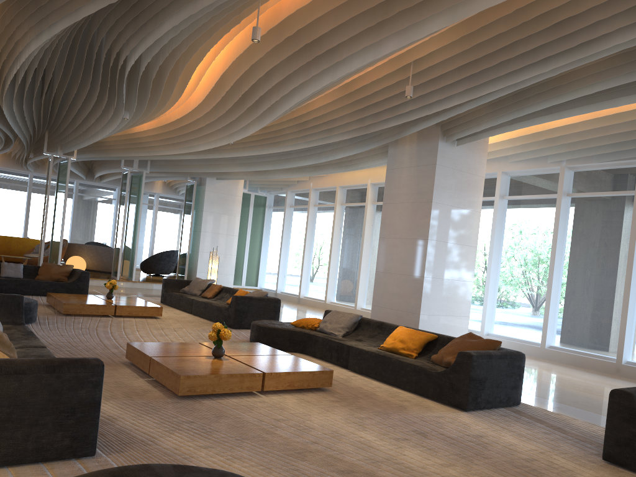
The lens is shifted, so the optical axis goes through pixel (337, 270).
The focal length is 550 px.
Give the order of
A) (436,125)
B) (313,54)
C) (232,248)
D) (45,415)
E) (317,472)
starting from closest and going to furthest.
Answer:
(45,415), (317,472), (313,54), (436,125), (232,248)

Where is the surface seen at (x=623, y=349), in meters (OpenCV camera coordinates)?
(4.58, 1.27, 8.82)

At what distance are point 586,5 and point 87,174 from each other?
65.7 feet

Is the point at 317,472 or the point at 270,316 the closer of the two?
the point at 317,472

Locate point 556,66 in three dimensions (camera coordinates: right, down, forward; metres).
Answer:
(2.20, -2.05, 5.53)

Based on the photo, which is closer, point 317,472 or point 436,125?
point 317,472

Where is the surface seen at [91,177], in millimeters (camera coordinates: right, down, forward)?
(-9586, -3631, 21510)

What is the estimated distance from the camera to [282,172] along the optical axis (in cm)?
1471

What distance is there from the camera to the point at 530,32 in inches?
213

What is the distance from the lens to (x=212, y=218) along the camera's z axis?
17000mm

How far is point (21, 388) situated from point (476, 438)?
3296 mm

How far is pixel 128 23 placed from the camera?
646cm

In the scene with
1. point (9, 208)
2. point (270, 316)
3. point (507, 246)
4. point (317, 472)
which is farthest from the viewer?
point (9, 208)

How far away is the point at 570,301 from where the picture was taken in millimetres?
9849

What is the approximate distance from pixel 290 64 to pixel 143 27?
1808 millimetres

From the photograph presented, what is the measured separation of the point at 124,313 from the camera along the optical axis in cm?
936

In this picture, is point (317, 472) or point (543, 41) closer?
point (317, 472)

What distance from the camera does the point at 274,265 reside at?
724 inches

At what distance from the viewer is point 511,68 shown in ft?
19.6

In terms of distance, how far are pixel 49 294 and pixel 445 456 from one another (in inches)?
330

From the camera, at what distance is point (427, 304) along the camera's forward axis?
920 centimetres

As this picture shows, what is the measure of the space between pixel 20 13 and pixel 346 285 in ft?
33.1

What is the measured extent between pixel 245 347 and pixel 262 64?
3.88 m
